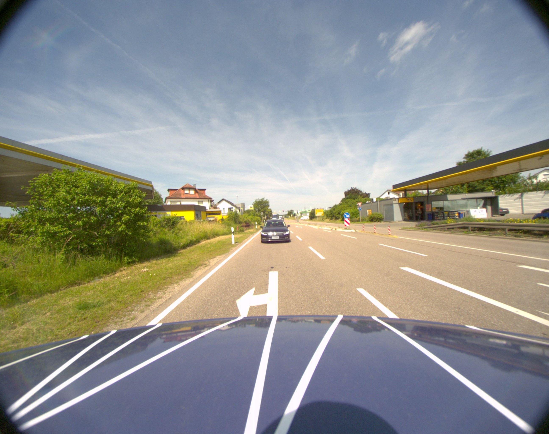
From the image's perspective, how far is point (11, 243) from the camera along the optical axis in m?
5.17

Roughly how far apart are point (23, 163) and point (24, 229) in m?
10.4

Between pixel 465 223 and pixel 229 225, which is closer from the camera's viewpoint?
pixel 465 223

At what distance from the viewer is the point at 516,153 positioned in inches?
549

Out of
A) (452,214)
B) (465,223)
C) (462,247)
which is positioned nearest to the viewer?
(462,247)

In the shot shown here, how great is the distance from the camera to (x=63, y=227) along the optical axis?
223 inches

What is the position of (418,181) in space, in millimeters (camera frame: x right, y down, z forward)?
(17551, -4653, 23643)

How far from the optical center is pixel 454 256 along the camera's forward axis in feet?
23.8

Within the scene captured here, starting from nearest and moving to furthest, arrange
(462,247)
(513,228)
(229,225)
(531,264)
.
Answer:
(531,264)
(462,247)
(513,228)
(229,225)

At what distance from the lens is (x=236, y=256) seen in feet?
28.3

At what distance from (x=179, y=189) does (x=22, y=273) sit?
3992 cm

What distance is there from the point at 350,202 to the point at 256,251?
47.0m

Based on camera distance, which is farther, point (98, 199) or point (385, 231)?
point (385, 231)

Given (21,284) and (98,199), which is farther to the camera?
(98,199)

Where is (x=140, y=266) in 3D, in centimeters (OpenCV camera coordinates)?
(-510, 178, 725)

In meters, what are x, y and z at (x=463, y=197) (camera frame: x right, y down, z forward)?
(26.11, -3.06, 26.79)

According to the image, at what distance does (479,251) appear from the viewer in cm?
823

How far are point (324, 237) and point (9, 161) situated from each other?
64.6 ft

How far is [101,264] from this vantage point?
6238mm

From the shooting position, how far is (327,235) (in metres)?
16.2

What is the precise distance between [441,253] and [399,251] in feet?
4.93

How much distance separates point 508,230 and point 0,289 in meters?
19.4

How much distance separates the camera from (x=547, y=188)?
25.8 metres
